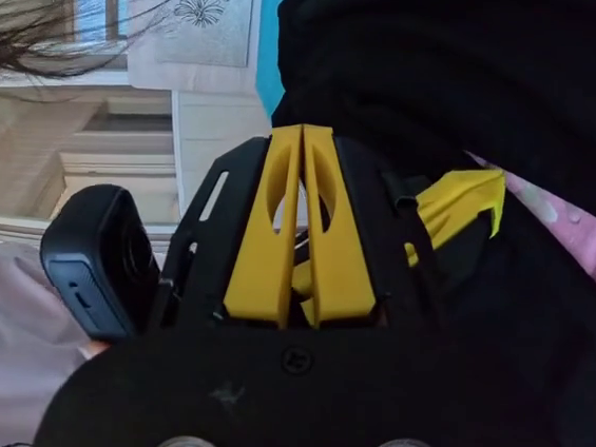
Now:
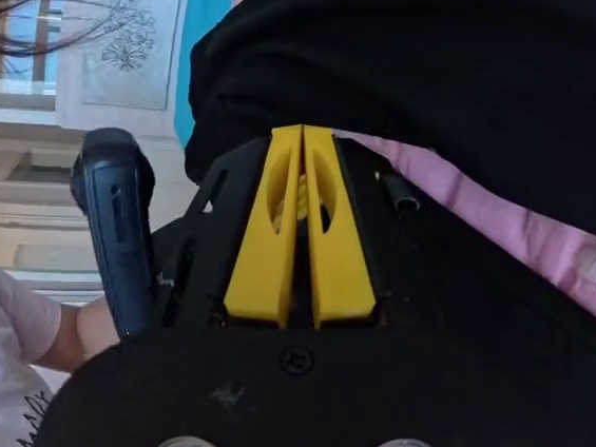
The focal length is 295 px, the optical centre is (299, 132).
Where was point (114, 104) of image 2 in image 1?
[190, 62]
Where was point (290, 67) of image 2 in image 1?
[462, 68]
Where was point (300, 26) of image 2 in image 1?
[482, 8]
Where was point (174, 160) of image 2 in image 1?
[257, 122]
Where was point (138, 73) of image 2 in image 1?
[215, 28]
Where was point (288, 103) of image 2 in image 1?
[456, 121]
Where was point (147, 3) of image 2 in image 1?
out of view
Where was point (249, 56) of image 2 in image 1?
[379, 31]
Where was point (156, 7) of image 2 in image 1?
out of view
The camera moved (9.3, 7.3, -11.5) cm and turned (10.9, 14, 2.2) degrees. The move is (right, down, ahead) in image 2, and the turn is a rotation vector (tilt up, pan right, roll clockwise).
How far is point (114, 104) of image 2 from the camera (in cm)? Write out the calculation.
In image 1: (190, 62)
Lens distortion: too large to triangulate
Estimated depth ≈ 124.7 cm
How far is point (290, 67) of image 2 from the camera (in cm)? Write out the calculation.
In image 1: (462, 68)
Lens distortion: too large to triangulate
Estimated depth ≈ 38.5 cm
